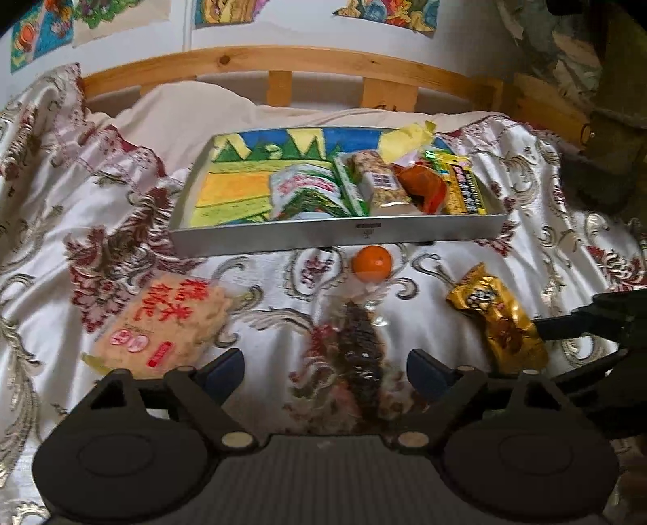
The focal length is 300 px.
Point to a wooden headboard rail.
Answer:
(283, 60)

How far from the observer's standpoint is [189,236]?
0.25 m

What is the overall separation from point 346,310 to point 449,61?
0.69 m

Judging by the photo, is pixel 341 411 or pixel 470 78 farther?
pixel 470 78

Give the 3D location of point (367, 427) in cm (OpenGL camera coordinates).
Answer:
(2.3, -8.3, -15.4)

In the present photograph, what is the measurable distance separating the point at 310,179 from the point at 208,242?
0.14 metres

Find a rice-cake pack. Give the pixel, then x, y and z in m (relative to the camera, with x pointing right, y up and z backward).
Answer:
(161, 323), at (-0.109, -0.028, -0.176)

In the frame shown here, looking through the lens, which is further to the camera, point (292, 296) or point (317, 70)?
point (317, 70)

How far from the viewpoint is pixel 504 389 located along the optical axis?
7.8 centimetres

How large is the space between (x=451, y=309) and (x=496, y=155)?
1.210ft

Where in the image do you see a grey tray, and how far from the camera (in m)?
[336, 236], 0.274 m

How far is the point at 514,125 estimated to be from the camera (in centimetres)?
39.5

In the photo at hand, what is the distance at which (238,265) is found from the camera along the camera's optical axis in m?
0.26

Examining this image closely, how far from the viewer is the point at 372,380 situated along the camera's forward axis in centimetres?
17.3

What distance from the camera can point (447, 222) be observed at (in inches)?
10.97

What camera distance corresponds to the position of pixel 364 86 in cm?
50.6

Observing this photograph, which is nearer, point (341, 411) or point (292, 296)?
point (341, 411)

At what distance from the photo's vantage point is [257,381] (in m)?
0.17

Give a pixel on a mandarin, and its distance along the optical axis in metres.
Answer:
[372,262], 0.248 metres

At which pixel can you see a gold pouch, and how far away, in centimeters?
(497, 319), 20.0 centimeters

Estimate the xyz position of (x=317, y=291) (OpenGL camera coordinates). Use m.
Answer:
(-0.007, -0.008, -0.231)

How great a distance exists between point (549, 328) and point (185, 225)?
35.4 cm
